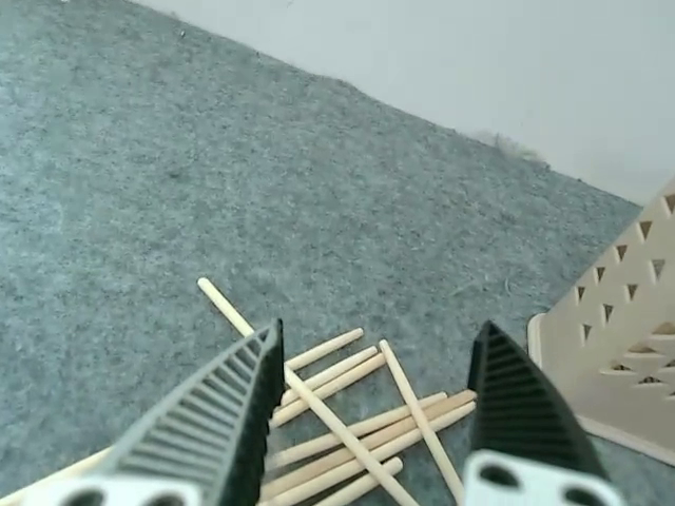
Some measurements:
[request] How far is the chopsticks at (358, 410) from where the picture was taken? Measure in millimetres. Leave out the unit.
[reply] 213
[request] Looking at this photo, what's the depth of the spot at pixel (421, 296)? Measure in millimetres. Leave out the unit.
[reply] 272
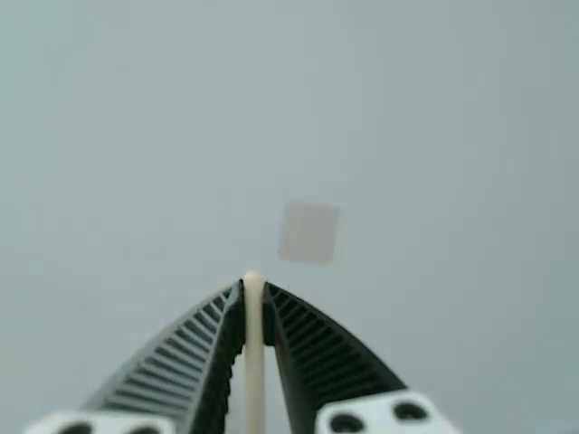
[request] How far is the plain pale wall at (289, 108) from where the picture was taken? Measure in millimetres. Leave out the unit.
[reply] 369
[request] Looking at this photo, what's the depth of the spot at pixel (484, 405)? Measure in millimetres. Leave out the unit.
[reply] 452
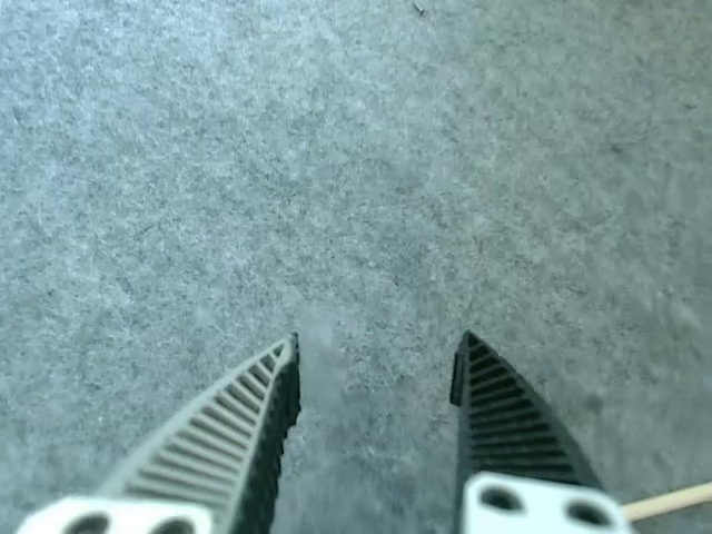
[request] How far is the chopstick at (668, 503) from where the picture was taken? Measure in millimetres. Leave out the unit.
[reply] 175
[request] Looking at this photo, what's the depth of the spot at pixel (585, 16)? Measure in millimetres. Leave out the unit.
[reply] 248
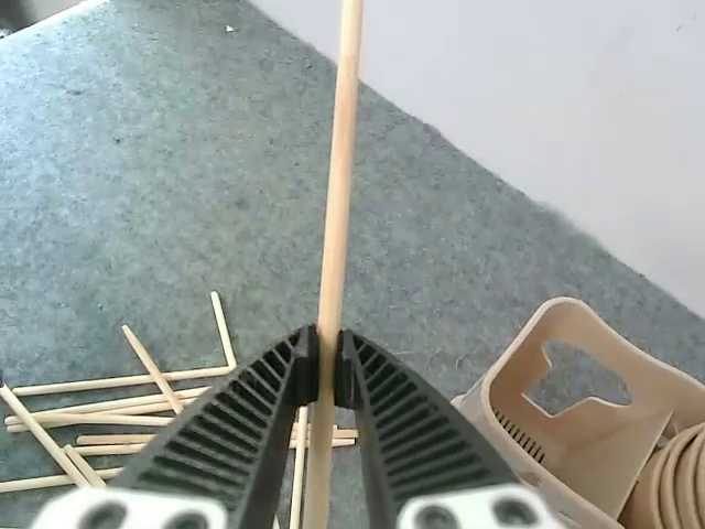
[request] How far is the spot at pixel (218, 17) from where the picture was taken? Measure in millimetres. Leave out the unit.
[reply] 593
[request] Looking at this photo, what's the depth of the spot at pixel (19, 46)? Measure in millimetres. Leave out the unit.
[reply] 533
